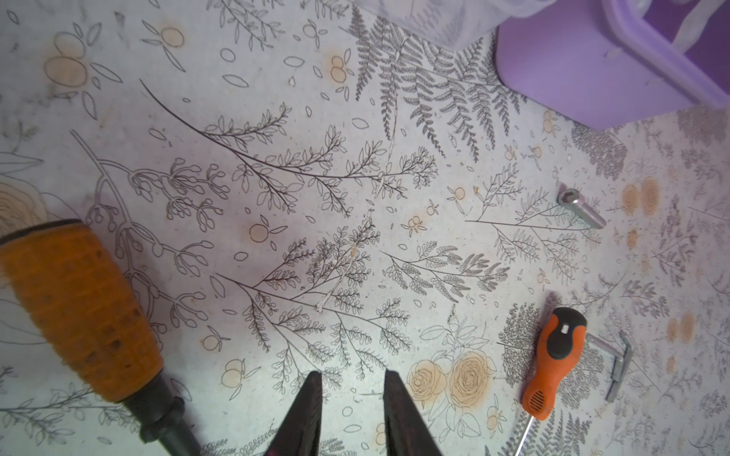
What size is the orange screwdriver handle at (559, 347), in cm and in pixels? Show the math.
True size ≈ 8.3 cm
Endpoints: (536, 417), (572, 309)
Size in the image = sqrt((572 - 536)^2 + (417 - 309)^2) = 114 px
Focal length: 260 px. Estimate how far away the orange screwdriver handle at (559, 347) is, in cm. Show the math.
Distance from the camera = focal length * true size / size in the image = 260 * 8.3 / 114 = 18.9 cm
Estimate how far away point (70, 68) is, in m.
0.103
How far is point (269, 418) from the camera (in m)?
0.137
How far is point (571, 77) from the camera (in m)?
0.166
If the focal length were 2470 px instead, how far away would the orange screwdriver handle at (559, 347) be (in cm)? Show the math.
Distance from the camera = focal length * true size / size in the image = 2470 * 8.3 / 114 = 179.8 cm
